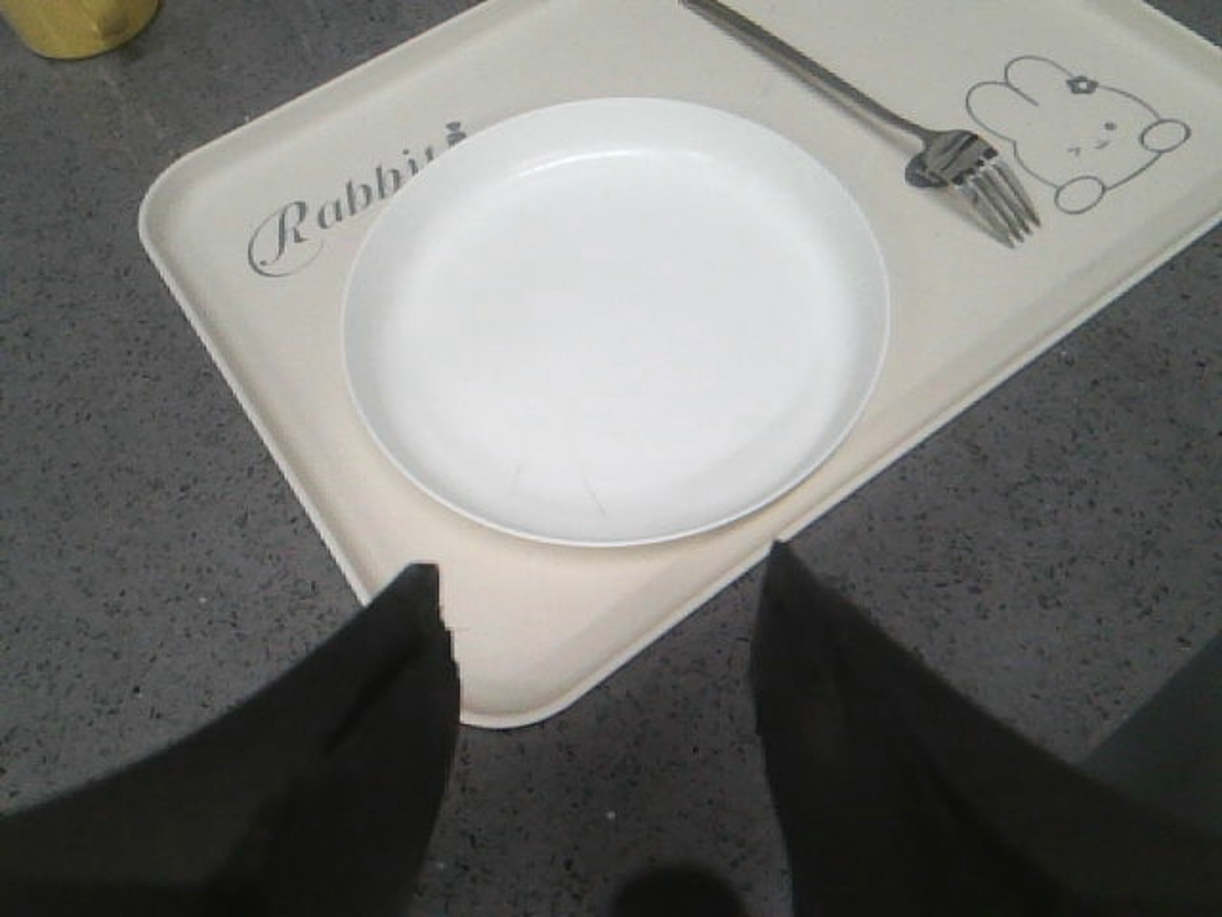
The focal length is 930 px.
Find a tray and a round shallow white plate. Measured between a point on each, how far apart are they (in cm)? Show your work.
Tray: pixel (256, 220), depth ≈ 36.8 cm
Round shallow white plate: pixel (617, 306), depth ≈ 33.4 cm
Difference in the image plane ≈ 14.6 cm
Depth difference = 36.8 - 33.4 = 3.4 cm
Distance = sqrt(difference in the image plane^2 + depth difference^2) = sqrt(14.6^2 + 3.4^2) = 15.0 cm
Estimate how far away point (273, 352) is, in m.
0.336
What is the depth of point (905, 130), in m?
0.365
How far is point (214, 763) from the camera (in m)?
0.073
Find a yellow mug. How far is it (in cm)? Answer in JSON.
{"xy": [73, 39], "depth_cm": 41.8}
